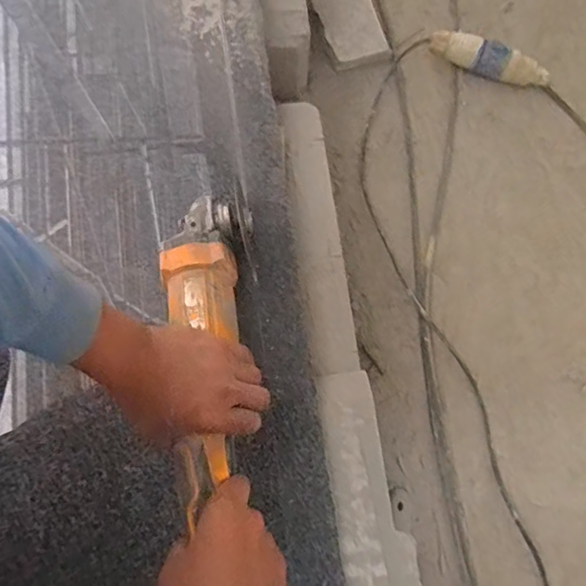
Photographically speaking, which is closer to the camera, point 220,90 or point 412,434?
point 220,90

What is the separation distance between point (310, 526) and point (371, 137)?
1.921 feet

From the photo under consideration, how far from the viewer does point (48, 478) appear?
514 millimetres

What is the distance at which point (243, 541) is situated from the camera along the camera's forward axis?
36.8cm

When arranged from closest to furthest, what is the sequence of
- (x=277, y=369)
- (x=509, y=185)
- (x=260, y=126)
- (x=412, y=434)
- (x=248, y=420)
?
(x=248, y=420)
(x=277, y=369)
(x=260, y=126)
(x=412, y=434)
(x=509, y=185)

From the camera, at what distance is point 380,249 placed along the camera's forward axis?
762 millimetres

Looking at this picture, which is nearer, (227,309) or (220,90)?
(227,309)

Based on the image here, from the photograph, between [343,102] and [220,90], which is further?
[343,102]

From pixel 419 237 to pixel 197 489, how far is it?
511mm

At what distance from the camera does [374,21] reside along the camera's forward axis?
32.68 inches

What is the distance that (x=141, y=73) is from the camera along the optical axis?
2.041ft

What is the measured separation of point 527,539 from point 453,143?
594 millimetres

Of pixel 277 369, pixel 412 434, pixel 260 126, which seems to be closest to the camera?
pixel 277 369

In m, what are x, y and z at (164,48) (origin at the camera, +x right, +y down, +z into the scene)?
(-0.162, -0.308, 0.630)

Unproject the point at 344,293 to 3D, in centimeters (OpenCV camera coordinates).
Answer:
(6.2, 0.0, 60.3)

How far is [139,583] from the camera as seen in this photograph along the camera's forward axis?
49.4 cm

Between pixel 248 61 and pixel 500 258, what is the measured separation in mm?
461

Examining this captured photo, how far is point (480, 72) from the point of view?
81.7 centimetres

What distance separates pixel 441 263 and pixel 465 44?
358 mm

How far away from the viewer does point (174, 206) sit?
578mm

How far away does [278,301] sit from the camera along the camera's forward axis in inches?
21.88

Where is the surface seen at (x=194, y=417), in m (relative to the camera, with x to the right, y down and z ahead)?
(-0.077, 0.097, 0.388)

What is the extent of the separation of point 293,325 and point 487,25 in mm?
687
